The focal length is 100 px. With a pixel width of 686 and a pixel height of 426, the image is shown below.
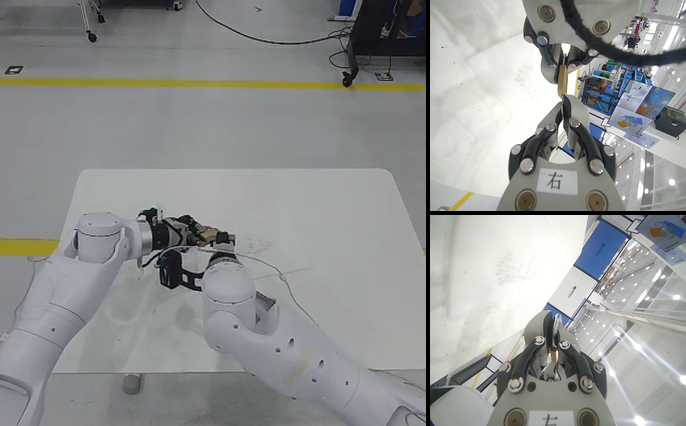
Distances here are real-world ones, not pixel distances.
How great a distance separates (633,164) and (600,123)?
16.274 ft

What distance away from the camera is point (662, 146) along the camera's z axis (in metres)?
2.561

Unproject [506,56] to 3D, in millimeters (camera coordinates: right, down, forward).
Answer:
(-113, -96, 194)

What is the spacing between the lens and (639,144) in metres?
3.024

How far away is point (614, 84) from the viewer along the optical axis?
2864 mm

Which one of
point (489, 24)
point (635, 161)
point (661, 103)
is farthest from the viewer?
point (635, 161)

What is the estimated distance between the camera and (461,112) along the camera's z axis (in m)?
0.170

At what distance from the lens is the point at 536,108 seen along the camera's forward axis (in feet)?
1.146

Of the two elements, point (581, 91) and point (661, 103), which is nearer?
point (661, 103)

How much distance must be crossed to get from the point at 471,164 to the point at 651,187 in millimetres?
7715

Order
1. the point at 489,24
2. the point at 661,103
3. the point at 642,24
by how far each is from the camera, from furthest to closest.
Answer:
the point at 642,24
the point at 661,103
the point at 489,24

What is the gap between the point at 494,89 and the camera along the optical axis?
0.203 meters

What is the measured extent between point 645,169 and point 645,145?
12.014ft

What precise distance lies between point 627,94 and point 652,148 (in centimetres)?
244.1

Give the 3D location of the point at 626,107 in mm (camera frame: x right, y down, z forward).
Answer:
(1491, 142, 2090)

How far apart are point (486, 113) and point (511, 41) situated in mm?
171

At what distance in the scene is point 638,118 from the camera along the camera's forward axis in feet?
6.717

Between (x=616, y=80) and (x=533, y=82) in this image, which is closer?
(x=533, y=82)

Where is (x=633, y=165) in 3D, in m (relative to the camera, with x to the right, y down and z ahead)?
(4.565, 3.990, 5.484)

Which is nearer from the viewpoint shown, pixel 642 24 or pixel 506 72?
pixel 506 72

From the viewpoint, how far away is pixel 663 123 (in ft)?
8.293

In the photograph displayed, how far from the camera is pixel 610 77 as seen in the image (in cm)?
342.6

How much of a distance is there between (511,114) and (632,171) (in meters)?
8.135
